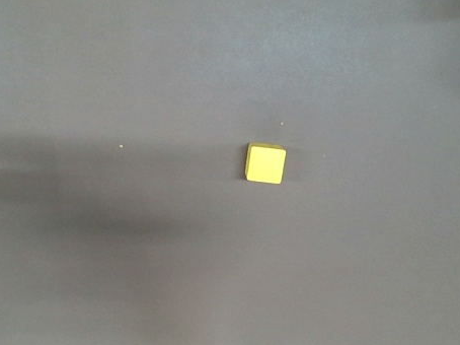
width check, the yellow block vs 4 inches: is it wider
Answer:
No.
